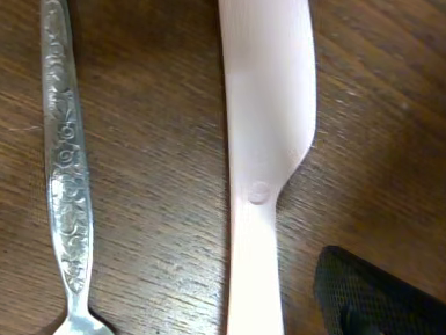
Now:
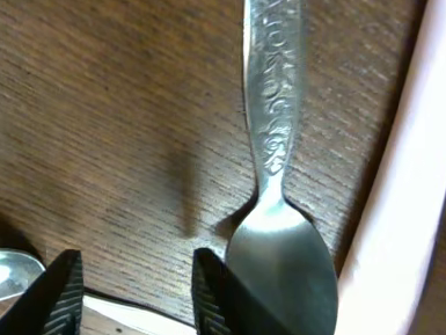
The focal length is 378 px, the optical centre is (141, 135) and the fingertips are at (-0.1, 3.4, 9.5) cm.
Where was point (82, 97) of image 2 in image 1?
out of view
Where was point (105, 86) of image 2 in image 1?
[5, 250]
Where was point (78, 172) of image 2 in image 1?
out of view
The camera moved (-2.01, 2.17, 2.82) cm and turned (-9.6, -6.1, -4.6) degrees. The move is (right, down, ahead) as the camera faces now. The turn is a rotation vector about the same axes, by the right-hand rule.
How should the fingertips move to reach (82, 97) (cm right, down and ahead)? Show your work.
Same point in image 1: out of view, so can't triangulate
Estimated depth ~ 8.3 cm
Right of the camera = (x - centre x) * depth / focal length = (82 - 141) * 8.3 / 378 = -1.3 cm
Down from the camera = (y - centre y) * depth / focal length = (97 - 135) * 8.3 / 378 = -0.8 cm
From the fingertips = (right, down, depth) - fingertips = (-1.3, -0.8, 8.3) - (-0.1, 3.4, 9.5) = (-1.2, -4.2, -1.2) cm
Between the fingers? no
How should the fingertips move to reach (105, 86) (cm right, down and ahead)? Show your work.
Same point in image 1: (5, 250)
Lens distortion: small
Corrected for the turn = (5, 250) rotated by (9.6, 6.1, 4.6) degrees = (47, 172)
Parallax in y = 172 - 86 = 86 px
Pixels from centre = 172 - 135 = 37 px
Depth = (focal length * move down - pixels from centre * move ahead) / parallax = (378 * 2.17 - 37 * 2.82) / 86 = (820.26 - 104.34) / 86 = 715.92 / 86 = 8.3 cm
Right of the camera = (x - centre x) * depth / focal length = (105 - 141) * 8.3 / 378 = -0.8 cm
Down from the camera = (y - centre y) * depth / focal length = (86 - 135) * 8.3 / 378 = -1.1 cm
From the fingertips = (right, down, depth) - fingertips = (-0.8, -1.1, 8.3) - (-0.1, 3.4, 9.5) = (-0.7, -4.5, -1.2) cm
Between the fingers? no
